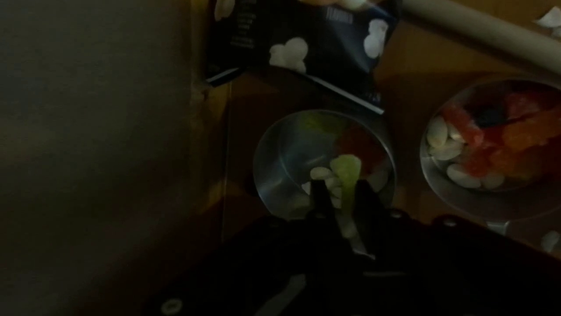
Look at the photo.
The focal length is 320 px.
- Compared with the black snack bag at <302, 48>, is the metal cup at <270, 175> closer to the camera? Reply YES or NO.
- NO
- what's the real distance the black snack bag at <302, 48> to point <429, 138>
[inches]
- About 3.7 inches
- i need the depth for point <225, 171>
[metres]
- About 0.269 metres
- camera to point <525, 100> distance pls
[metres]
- About 0.146 metres
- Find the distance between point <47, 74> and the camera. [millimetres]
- About 127 millimetres
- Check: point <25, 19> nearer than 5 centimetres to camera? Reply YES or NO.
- NO
